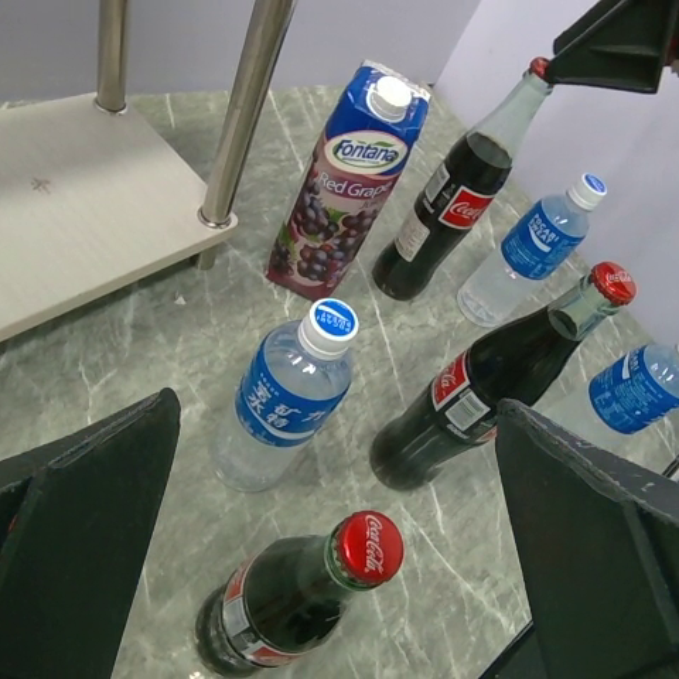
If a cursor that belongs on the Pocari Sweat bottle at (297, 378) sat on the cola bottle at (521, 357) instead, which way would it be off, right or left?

right

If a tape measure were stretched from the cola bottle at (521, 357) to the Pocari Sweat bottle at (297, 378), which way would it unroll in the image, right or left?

left

